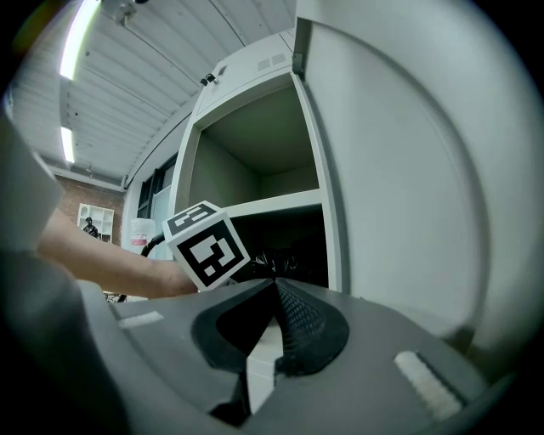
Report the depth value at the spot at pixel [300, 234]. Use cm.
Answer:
Roughly 49.5 cm.
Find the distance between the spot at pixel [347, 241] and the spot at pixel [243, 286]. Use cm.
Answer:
Roughly 8.9 cm.
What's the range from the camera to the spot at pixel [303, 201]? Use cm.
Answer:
Roughly 17.3 cm.
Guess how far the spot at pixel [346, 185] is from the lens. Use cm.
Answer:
Roughly 9.7 cm.
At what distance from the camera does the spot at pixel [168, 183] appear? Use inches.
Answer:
Roughly 75.0 in.
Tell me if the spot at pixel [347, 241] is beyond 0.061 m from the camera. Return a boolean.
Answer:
True
